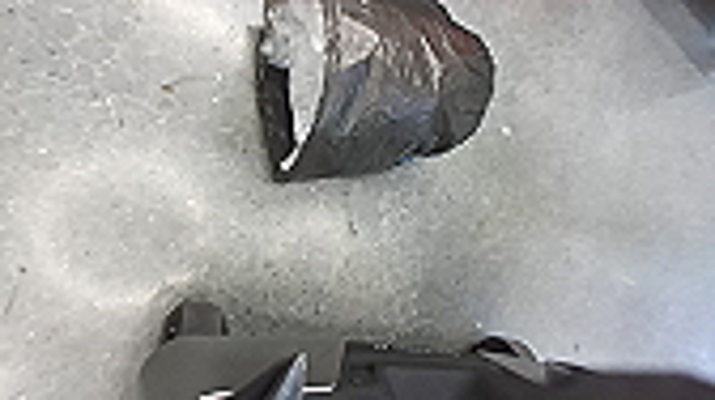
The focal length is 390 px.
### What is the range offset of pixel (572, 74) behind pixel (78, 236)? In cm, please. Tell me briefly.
46.6 cm more distance.

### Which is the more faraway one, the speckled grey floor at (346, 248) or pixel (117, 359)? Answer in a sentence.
The farther one is the speckled grey floor at (346, 248).

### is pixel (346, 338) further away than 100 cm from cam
No

